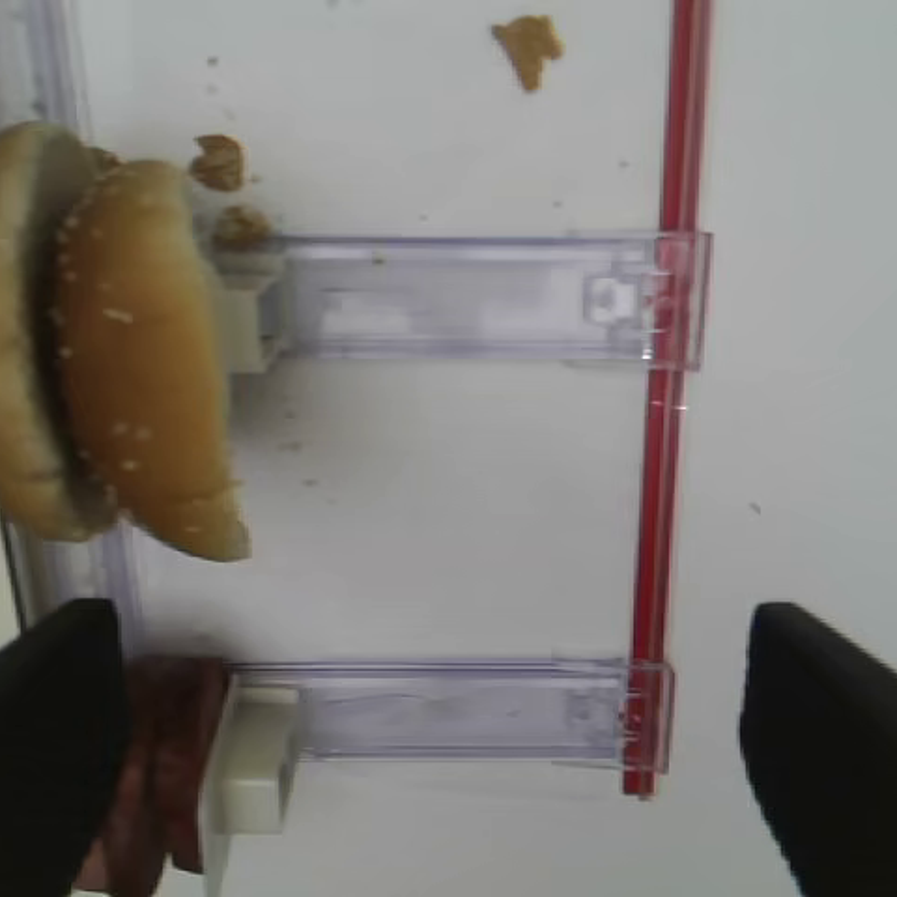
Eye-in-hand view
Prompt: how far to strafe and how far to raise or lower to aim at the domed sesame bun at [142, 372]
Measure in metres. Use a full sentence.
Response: For the TCP to aim directly at the domed sesame bun at [142, 372], the required in-plane correction is 0.052 m to the left and 0.022 m up.

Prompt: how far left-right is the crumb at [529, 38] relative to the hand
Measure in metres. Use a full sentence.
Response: The TCP must translate sideways to align with the crumb at [529, 38], by 0.025 m to the right.

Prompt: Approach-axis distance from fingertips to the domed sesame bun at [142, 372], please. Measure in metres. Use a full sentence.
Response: Counting only the direction the gripper points, the domed sesame bun at [142, 372] is ahead of the jaw tips by 0.057 m.

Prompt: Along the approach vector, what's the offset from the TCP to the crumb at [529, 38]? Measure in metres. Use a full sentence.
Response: To be level with the crumb at [529, 38], the gripper must still advance 0.154 m.

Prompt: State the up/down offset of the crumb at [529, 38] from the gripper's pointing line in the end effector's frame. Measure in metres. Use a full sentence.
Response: Seen from the wrist camera, the crumb at [529, 38] sits off the gripper axis vertically, at 0.079 m up.

